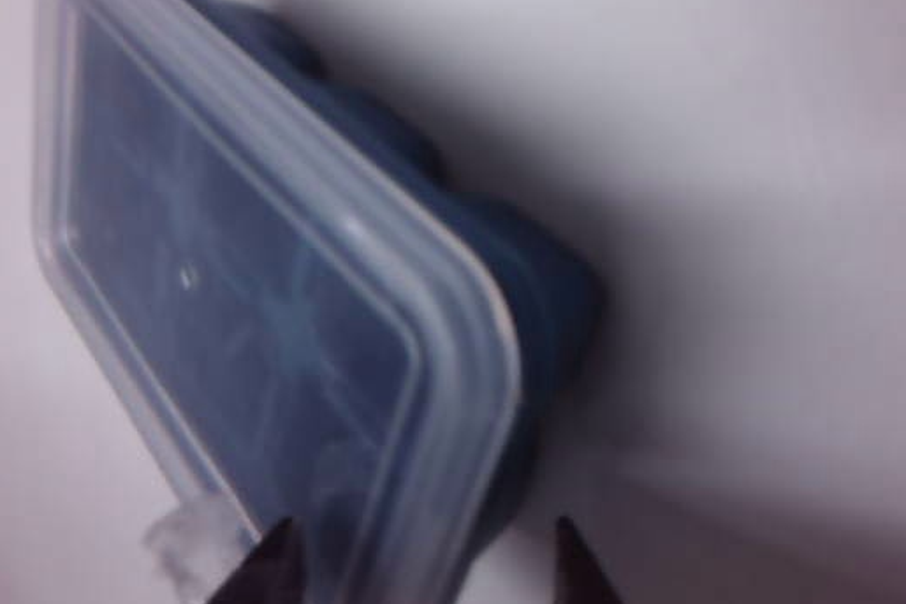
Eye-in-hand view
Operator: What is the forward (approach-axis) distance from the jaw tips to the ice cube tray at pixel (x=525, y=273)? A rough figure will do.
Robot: 17 mm
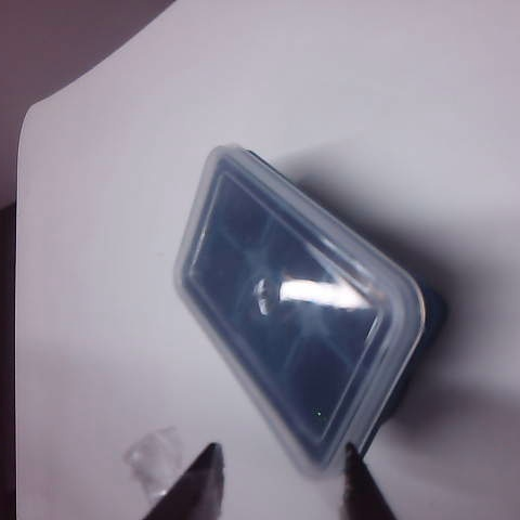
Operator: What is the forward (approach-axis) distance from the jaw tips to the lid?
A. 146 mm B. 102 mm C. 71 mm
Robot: C
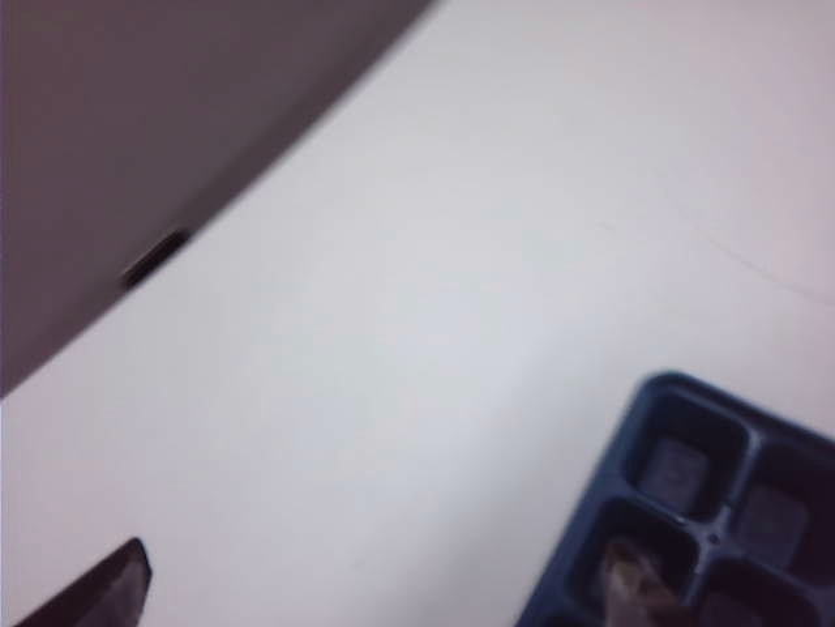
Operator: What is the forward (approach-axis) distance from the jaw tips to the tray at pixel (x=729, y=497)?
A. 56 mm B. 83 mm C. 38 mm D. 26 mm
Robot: A
